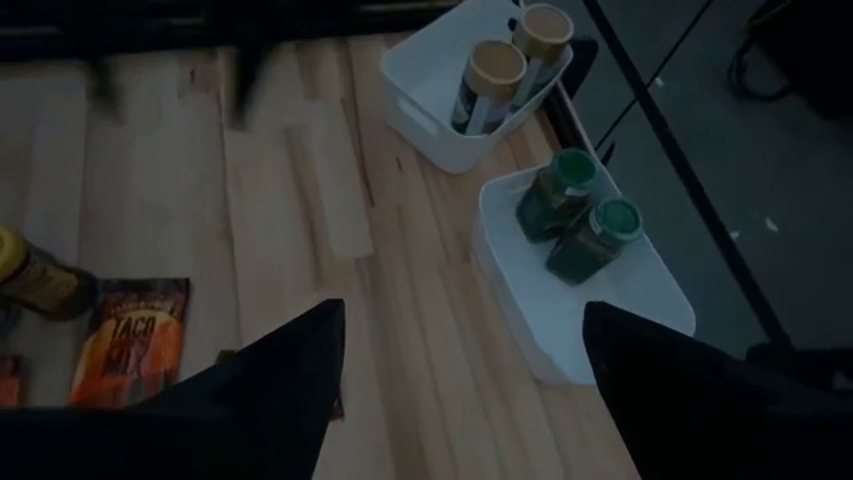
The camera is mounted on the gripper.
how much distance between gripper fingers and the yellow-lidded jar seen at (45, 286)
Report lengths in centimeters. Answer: about 38.2 cm
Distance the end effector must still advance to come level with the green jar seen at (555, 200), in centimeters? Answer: about 28.9 cm
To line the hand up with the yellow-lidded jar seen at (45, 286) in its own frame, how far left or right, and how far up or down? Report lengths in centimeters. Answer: 30.9 cm to the left and 9.4 cm down
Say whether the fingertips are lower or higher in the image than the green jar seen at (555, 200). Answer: lower
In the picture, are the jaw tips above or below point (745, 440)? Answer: above
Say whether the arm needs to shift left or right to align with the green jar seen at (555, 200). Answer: right
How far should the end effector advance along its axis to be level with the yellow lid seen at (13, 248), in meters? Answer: about 0.182 m
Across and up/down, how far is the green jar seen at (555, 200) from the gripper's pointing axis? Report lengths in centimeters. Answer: 10.4 cm to the right and 4.9 cm down
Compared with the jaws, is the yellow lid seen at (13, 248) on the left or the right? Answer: left
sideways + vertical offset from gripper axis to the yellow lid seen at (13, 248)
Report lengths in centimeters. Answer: 30.0 cm to the left and 5.4 cm down
